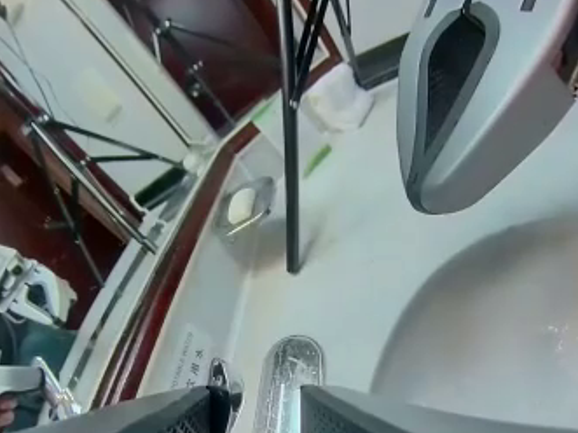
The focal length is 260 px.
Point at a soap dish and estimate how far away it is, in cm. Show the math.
Pixel: (264, 187)
Endpoints: (216, 224), (275, 184)
Apparent size = sqrt((275 - 216)^2 + (224 - 184)^2) = 71 px
True size ≈ 9.4 cm
Distance = focal length * true size / apparent size = 260 * 9.4 / 71 = 34.4 cm
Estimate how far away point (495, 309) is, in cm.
17.0
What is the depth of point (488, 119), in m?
0.066
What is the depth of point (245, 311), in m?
0.337
